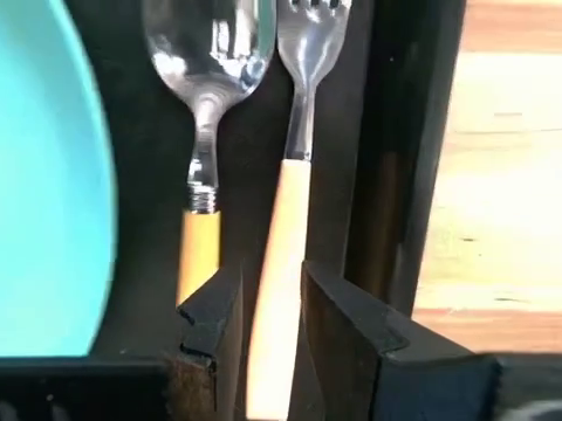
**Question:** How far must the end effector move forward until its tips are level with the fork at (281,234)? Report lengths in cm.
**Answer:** 3.6

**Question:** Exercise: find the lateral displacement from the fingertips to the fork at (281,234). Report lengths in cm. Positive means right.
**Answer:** +0.6

